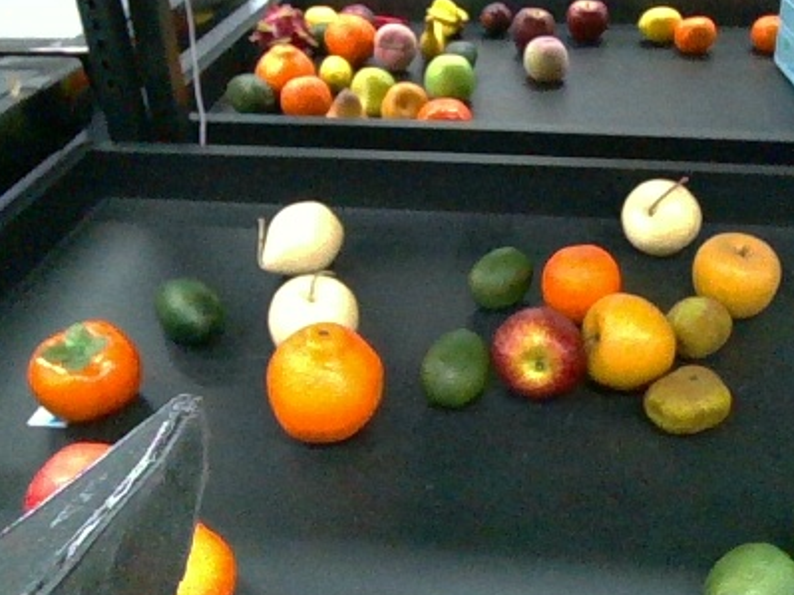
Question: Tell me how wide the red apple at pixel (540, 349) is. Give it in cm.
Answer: 8.2

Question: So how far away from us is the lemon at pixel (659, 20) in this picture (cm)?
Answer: 152.7

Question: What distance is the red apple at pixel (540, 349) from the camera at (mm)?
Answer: 685

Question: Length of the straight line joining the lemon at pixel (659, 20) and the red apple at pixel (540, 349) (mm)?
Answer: 1043

